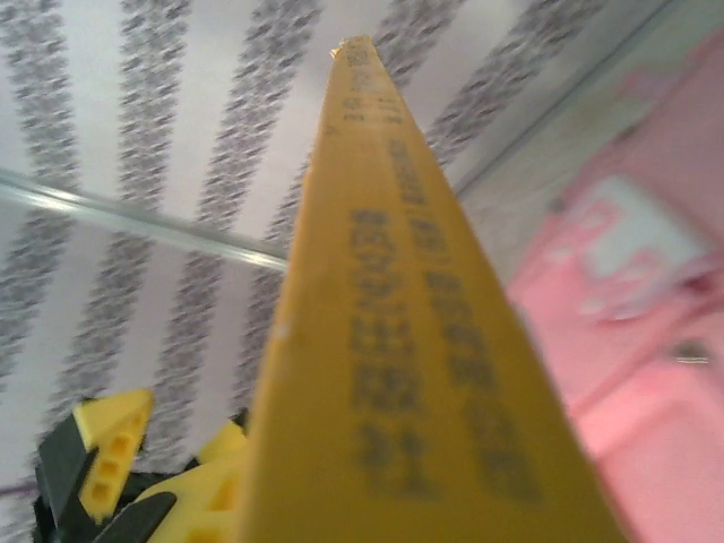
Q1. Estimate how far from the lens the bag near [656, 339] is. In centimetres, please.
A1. about 24.2 centimetres

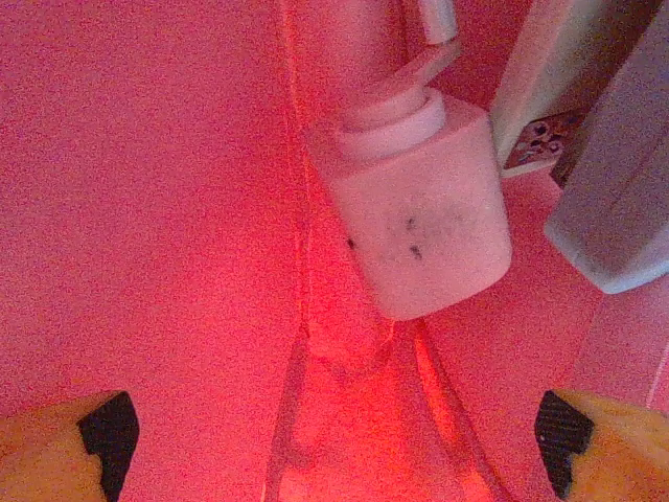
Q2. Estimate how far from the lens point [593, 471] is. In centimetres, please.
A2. about 7.5 centimetres

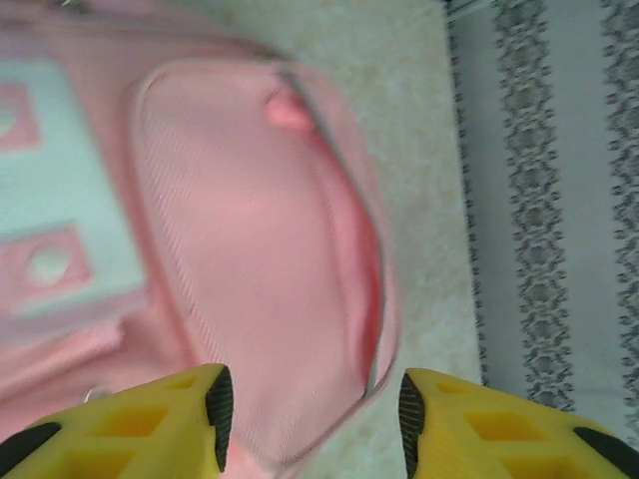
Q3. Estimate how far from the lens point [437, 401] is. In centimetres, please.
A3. about 7.3 centimetres

